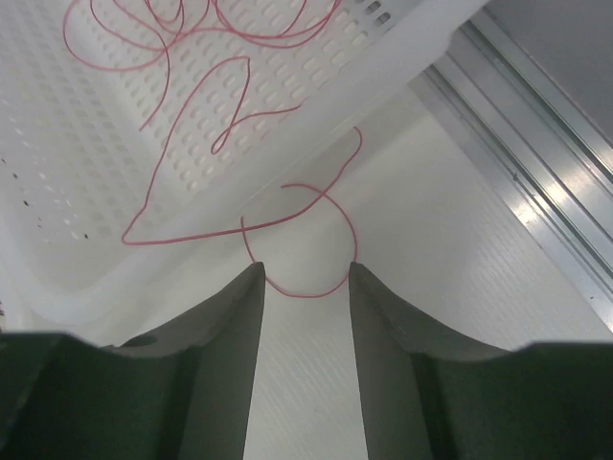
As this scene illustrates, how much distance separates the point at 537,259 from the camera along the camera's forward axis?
19.6 centimetres

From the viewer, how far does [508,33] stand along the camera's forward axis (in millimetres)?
210

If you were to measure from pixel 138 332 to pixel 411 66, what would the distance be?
0.262m

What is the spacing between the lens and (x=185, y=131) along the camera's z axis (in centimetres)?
26.2

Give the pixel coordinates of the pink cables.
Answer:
(178, 117)

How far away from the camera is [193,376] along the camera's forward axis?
6.4 cm

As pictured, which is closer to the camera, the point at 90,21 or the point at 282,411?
the point at 282,411

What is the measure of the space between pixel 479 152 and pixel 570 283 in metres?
0.084

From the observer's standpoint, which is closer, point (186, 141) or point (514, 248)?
point (514, 248)

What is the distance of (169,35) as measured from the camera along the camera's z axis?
0.269 metres

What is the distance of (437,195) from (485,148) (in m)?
0.039

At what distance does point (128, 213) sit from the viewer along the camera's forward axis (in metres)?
0.225

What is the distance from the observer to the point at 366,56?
0.125 m

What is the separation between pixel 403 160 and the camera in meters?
0.219

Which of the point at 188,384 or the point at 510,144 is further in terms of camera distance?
the point at 510,144

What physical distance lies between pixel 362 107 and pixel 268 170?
0.039m

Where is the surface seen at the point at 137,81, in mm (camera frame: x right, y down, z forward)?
(-127, -114, 276)

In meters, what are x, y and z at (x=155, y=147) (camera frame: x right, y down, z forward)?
(-0.109, -0.063, 0.267)
